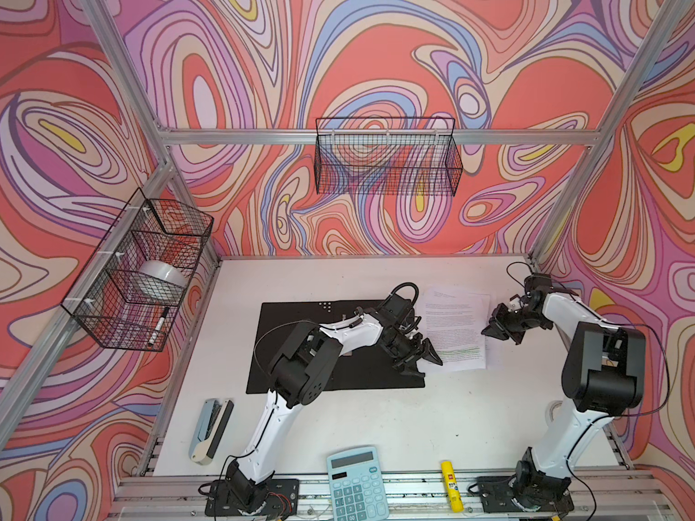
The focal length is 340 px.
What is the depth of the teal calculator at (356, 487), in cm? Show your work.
Opposite edges: (330, 492), (383, 482)
True size ≈ 11.9 cm
Size in pixels = √((383 − 330)² + (492 − 482)²) = 54 px
Depth = focal length × true size / size in pixels = 340 × 11.9 / 54 = 74.9 cm
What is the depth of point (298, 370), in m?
0.580
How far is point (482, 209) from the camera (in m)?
1.148
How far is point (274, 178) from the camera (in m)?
1.044
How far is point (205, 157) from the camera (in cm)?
97.7
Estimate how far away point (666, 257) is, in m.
0.742
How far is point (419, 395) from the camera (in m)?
0.908
